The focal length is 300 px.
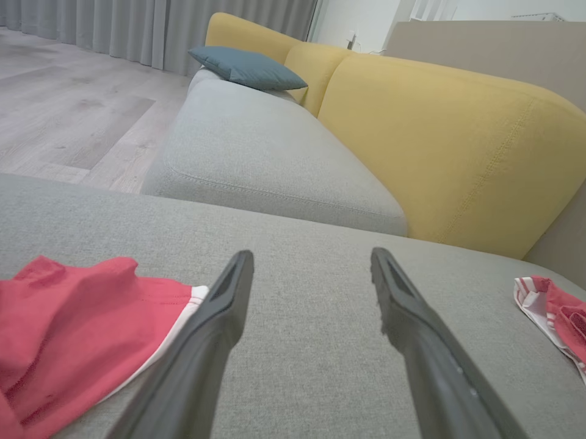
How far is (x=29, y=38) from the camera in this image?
269.7 cm

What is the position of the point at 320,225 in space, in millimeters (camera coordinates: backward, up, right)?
(-424, -9, 40)

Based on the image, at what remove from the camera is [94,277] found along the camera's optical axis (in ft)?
0.600

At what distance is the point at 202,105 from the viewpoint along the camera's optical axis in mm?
886

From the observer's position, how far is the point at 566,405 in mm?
231

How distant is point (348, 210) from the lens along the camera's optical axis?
2.004 ft

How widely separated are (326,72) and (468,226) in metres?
1.220

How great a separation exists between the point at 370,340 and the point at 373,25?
82.71 inches

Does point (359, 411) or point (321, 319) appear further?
point (321, 319)

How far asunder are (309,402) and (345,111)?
1210mm

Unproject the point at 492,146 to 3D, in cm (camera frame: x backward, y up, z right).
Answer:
(-56.8, 14.6, 39.6)

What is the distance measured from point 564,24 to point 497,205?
23.47 inches

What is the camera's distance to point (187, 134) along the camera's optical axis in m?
0.654

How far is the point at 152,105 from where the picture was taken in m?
1.975

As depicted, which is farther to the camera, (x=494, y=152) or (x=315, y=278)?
(x=494, y=152)

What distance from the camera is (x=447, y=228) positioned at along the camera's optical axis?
0.646m

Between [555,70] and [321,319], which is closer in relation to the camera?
[321,319]
